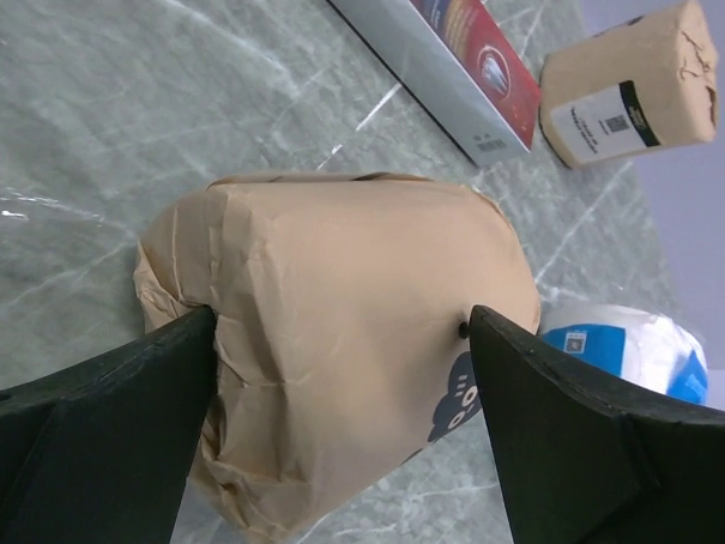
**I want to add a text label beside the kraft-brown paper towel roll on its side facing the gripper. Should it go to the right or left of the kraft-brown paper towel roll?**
left

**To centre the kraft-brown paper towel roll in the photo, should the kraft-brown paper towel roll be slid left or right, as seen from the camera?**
left

